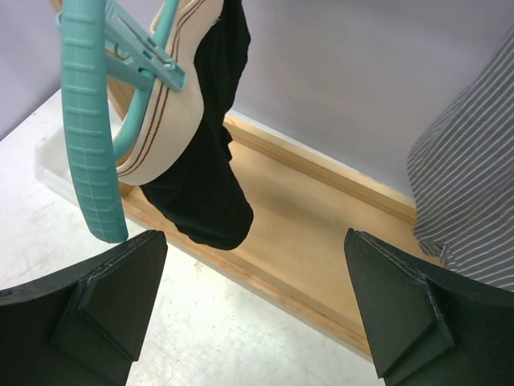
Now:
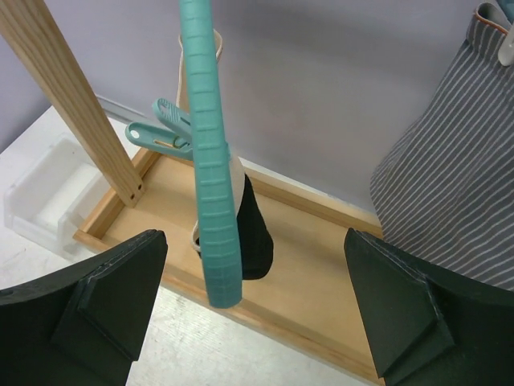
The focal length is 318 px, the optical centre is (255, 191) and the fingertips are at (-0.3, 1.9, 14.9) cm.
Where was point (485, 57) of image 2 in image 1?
out of view
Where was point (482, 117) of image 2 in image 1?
out of view
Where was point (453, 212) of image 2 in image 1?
[504, 188]
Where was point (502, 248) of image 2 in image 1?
out of view
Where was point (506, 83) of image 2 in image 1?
out of view
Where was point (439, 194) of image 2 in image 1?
[490, 167]
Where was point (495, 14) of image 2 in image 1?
out of view
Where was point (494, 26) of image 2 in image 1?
out of view
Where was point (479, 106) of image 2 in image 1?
out of view
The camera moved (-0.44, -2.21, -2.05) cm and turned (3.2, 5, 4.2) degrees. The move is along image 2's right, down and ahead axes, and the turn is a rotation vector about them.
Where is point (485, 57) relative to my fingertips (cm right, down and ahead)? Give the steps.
Same point in image 1: out of view, so can't triangulate
Depth by eye ~ 24.4 cm
Right of the camera ~ 18.0 cm
Down from the camera ~ -10.5 cm
Offset = (right, down, depth) - fingertips = (18.0, -10.5, 24.4) - (-0.3, 1.9, 14.9) = (18.3, -12.4, 9.5) cm
Between the fingers? no
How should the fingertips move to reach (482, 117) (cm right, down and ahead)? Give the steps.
Same point in image 1: out of view, so can't triangulate
Depth by eye ~ 25.2 cm
Right of the camera ~ 18.3 cm
Down from the camera ~ -6.0 cm
Offset = (right, down, depth) - fingertips = (18.3, -6.0, 25.2) - (-0.3, 1.9, 14.9) = (18.6, -7.9, 10.3) cm
Between the fingers? no
